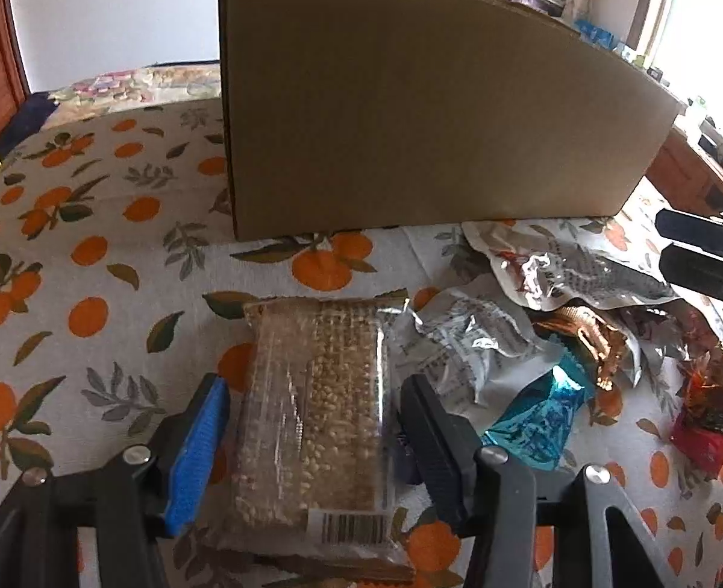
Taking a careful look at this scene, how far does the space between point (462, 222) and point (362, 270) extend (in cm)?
7.4

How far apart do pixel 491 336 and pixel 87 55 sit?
6.779ft

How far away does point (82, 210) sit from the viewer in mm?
161

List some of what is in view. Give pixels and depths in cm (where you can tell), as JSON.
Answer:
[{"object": "see-through grain bar pack", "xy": [320, 417]}, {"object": "soft orange-print cloth", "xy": [78, 309], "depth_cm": 12.7}, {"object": "cardboard box", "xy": [428, 117], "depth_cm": 13.7}]

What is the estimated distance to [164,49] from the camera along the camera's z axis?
132.6cm

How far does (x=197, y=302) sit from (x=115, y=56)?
1946mm

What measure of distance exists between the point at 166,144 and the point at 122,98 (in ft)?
2.563

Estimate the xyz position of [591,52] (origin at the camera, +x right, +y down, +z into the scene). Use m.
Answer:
(0.112, -0.110, 0.120)

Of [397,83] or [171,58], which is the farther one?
[171,58]

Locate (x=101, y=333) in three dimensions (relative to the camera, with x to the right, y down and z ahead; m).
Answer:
(-0.106, 0.017, 0.124)

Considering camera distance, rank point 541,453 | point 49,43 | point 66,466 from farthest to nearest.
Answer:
point 49,43 > point 541,453 > point 66,466

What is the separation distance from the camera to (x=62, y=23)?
94.0 centimetres

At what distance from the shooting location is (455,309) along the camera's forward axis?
14.9 centimetres

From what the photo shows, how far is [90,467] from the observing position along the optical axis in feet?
0.306

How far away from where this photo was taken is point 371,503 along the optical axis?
8.8 centimetres

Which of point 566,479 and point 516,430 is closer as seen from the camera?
point 566,479

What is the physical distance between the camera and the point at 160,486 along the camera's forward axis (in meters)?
0.063

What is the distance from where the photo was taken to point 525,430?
0.125m
